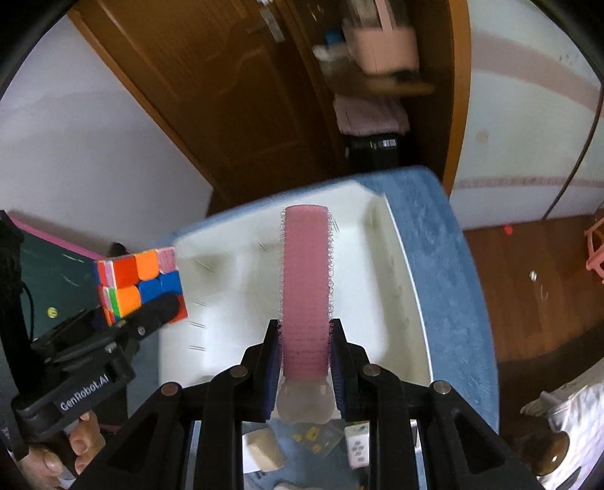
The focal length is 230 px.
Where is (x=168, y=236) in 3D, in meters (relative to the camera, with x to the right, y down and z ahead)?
(-0.319, -0.072, 0.474)

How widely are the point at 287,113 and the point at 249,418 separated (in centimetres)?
127.2

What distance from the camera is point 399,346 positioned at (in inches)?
9.69

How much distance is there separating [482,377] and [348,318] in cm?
19.4

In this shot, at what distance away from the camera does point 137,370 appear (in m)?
0.357

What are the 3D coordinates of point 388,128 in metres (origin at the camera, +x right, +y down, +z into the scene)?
(0.300, -0.502, 0.701)

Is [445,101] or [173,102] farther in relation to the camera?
[173,102]

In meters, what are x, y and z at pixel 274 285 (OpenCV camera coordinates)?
(-0.046, 0.027, 0.336)

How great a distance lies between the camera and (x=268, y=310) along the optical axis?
12.73 inches

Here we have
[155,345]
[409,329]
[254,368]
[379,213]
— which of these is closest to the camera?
[254,368]

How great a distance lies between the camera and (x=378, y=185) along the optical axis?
34.8 cm

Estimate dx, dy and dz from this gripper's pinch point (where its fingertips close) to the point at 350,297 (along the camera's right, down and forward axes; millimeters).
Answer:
(56, 3, 166)

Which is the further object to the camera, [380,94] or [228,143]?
[228,143]

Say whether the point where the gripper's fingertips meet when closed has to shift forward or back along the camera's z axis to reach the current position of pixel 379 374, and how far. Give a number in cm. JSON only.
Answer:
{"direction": "back", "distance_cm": 5.7}

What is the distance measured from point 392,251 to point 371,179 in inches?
6.68

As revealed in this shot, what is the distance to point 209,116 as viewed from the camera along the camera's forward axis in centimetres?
97.7

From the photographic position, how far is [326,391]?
94 millimetres

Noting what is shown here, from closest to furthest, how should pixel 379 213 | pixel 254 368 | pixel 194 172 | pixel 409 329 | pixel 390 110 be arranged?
pixel 254 368 < pixel 409 329 < pixel 379 213 < pixel 390 110 < pixel 194 172

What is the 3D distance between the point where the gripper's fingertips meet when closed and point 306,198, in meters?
0.186

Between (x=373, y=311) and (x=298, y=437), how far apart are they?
0.594 ft

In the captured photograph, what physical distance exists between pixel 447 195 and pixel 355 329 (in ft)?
2.199

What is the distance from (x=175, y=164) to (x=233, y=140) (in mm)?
366

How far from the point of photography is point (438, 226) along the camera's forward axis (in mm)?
289

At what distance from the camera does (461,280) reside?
25.2 centimetres

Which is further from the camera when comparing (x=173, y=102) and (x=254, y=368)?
(x=173, y=102)

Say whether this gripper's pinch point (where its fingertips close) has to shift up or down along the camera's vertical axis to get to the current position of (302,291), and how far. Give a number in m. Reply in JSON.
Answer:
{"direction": "up", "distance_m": 0.026}

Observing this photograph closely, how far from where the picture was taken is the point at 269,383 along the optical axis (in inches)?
2.91
